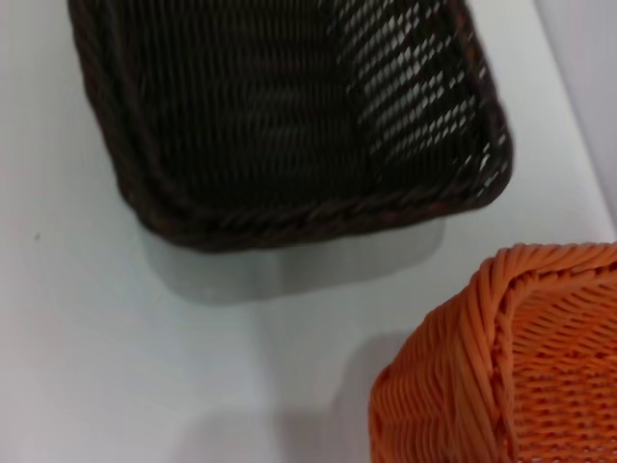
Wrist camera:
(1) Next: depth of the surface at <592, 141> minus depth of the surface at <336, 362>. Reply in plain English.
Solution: In this image, the surface at <592, 141> is behind the surface at <336, 362> by roughly 17.2cm.
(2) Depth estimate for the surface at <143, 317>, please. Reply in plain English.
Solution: The picture puts the surface at <143, 317> at a depth of 29.1cm.
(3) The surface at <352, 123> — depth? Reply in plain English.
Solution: From where the picture was taken, the surface at <352, 123> is about 38.7cm away.
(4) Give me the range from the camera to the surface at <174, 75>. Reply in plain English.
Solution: In camera coordinates, the surface at <174, 75> has a depth of 33.4cm.
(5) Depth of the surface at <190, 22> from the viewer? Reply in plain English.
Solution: The surface at <190, 22> has a depth from the camera of 35.0cm.
